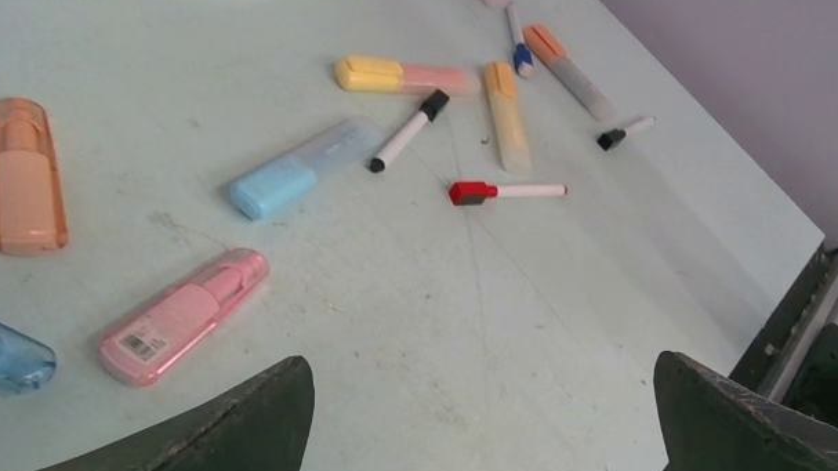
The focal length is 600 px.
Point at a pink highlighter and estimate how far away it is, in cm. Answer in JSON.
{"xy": [181, 314], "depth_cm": 25.4}
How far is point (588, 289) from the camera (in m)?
0.42
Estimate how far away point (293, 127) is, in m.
0.36
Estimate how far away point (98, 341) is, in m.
0.24
